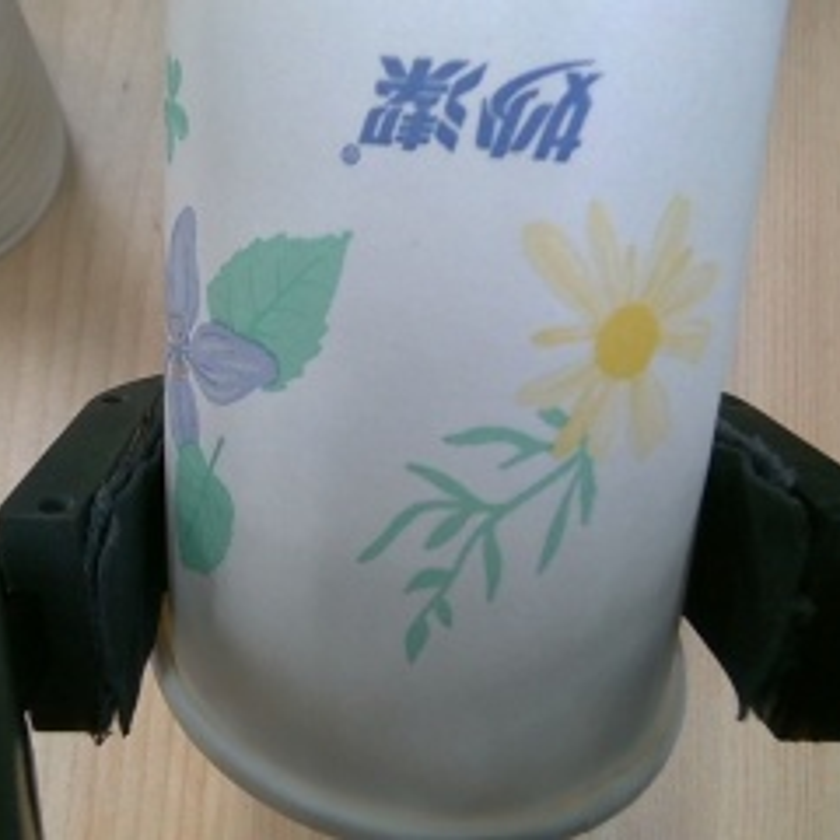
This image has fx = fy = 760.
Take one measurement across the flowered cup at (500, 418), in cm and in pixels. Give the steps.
Physical size ≈ 5.3 cm
Edges: (165, 415), (711, 421)
Size in the image = √((711 − 165)² + (421 − 415)²) = 546 px
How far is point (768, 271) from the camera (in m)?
0.209
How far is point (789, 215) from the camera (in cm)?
21.2
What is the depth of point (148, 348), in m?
0.186
